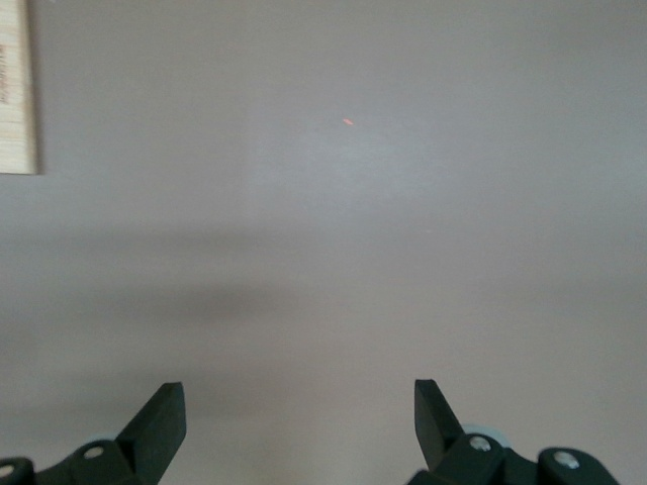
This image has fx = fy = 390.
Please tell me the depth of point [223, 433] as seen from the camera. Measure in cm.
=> It's roughly 58.3 centimetres from the lens.
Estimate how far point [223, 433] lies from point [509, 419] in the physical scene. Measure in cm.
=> Just about 45.1 centimetres.
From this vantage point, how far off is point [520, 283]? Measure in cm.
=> It's roughly 59.7 centimetres from the lens.
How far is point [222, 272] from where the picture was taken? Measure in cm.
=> 55.2 centimetres from the camera.
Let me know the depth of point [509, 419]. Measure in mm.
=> It's roughly 626 millimetres from the lens.
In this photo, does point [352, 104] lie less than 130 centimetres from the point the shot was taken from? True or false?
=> True.
